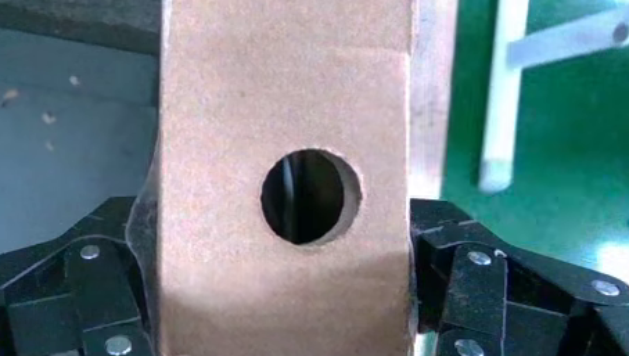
the box @ (287, 28) distance from viewpoint (centimeters): 12
estimated depth of the spot at pixel (105, 50) (centimeters): 47
point-to-point distance the box @ (287, 28)–the spot at pixel (542, 194) (centimeters): 55
